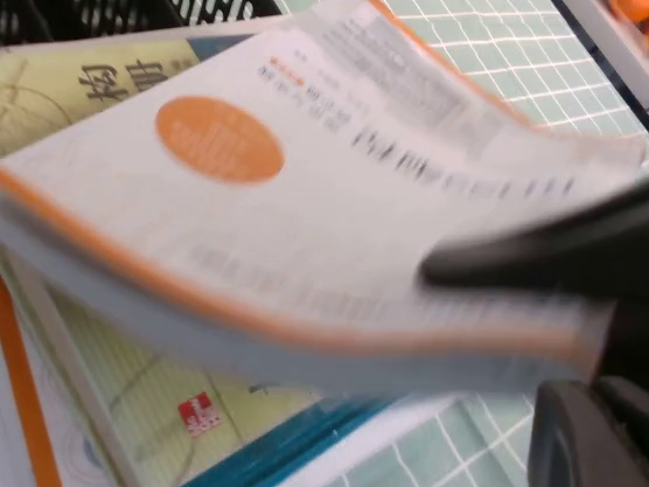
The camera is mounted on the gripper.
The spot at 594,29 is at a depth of 112.0 centimeters.
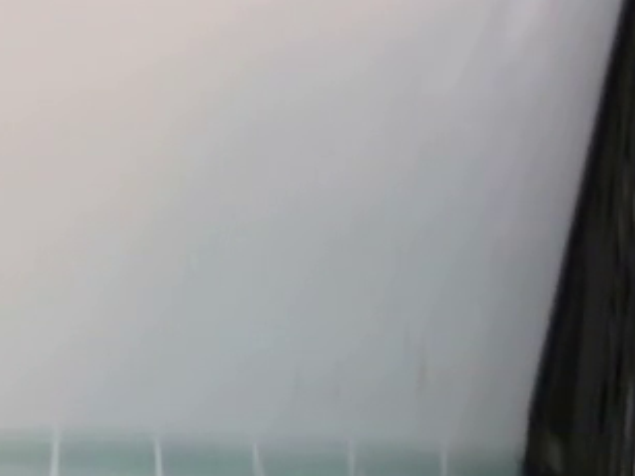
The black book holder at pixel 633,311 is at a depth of 55.3 centimeters.
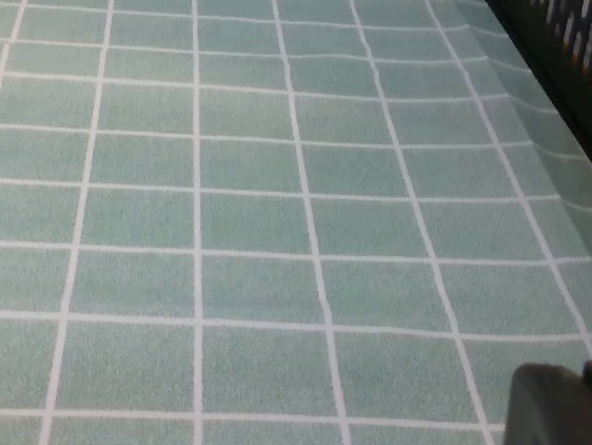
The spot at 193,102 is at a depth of 43.6 centimeters.
